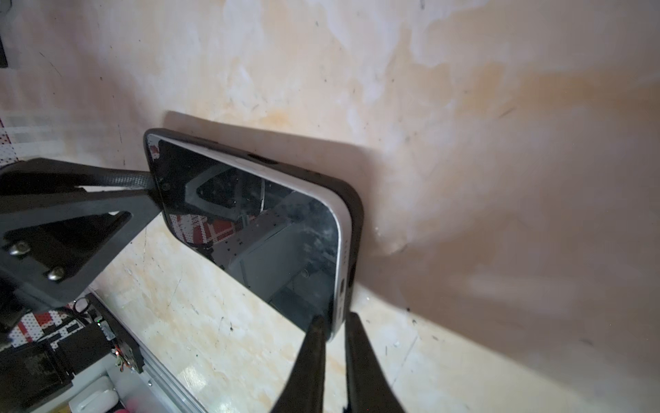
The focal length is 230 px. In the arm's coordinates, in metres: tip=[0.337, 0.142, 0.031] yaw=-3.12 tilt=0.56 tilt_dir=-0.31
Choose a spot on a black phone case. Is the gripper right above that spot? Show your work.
Black phone case: at (312, 177)
Going straight down, the gripper lands at: (338, 323)
Offset right in the image ≈ -0.017 m
Offset up in the image ≈ 0.056 m
Image right, in the arm's axes = (cos(yaw), sin(yaw)) = (cos(-3.12), sin(-3.12)) = (-1.000, -0.022)
Image up, in the arm's axes = (-sin(yaw), cos(yaw)) = (0.022, -1.000)
Move = offset right × image right + offset up × image up = -0.017 × (-1.000, -0.022) + 0.056 × (0.022, -1.000) = (0.018, -0.056) m
Target = tip + move = (0.337, 0.142) + (0.018, -0.056) = (0.355, 0.086) m
Distance to move = √(0.018² + (-0.056)²) = 0.059 m
Lined up (within 0.02 m)? 0.059 ≥ 0.02, so no
